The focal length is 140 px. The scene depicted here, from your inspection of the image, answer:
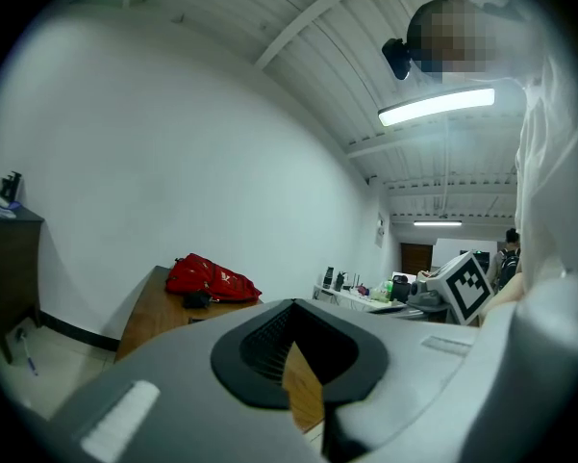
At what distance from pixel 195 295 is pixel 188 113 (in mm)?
1173

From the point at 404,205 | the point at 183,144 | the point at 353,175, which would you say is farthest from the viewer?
the point at 404,205

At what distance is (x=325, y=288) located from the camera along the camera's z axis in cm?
158.4

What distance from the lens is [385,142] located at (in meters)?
1.651

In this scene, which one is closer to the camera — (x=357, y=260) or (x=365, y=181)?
(x=357, y=260)

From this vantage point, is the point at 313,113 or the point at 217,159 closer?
the point at 217,159

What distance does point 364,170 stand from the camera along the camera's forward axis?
2618 mm

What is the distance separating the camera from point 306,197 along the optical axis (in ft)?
4.971

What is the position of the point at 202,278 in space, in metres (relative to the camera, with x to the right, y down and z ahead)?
(-0.410, 0.224, 0.610)

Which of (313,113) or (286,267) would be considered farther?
(313,113)

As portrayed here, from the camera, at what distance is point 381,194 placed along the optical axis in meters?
2.696

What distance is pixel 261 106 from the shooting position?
1.095 metres

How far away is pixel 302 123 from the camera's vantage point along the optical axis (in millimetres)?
1452

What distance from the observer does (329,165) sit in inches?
70.66

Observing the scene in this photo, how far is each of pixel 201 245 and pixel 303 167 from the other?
122.3 cm

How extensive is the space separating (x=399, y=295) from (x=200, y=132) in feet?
13.066

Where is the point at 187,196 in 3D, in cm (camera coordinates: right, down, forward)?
(-65.7, -22.5, 81.1)

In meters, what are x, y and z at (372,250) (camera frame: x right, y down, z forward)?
(1.497, 0.343, 2.385)

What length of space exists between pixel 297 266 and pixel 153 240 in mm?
1241

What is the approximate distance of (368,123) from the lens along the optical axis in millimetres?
1604

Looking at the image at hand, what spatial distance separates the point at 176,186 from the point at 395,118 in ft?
6.486

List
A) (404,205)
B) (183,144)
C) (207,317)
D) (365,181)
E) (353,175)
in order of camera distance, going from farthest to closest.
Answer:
1. (404,205)
2. (365,181)
3. (353,175)
4. (183,144)
5. (207,317)

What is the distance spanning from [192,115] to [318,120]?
61.49 inches
